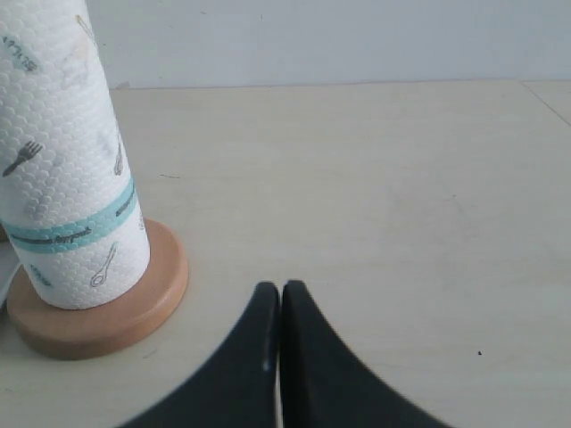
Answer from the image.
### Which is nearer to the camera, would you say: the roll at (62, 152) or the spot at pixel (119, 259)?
The roll at (62, 152)

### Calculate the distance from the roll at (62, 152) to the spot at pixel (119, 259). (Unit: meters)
About 0.090 m

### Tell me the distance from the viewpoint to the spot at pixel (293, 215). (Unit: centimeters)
About 41.3 cm

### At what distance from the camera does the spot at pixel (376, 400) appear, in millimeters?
About 66 mm

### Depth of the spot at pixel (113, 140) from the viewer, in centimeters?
About 25.1 cm

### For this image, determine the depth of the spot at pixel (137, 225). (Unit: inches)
About 11.6 in

